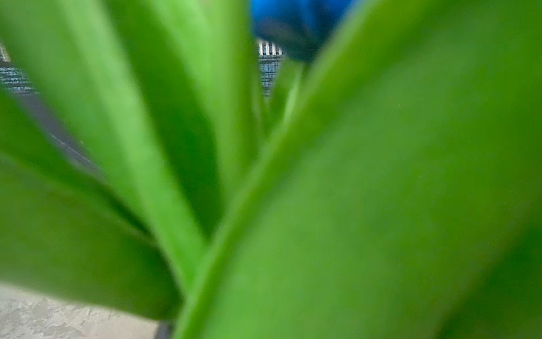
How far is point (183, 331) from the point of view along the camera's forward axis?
0.222ft

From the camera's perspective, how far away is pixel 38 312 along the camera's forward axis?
0.397 m

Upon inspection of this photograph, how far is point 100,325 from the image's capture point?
1.201ft

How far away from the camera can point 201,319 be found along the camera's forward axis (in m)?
0.065
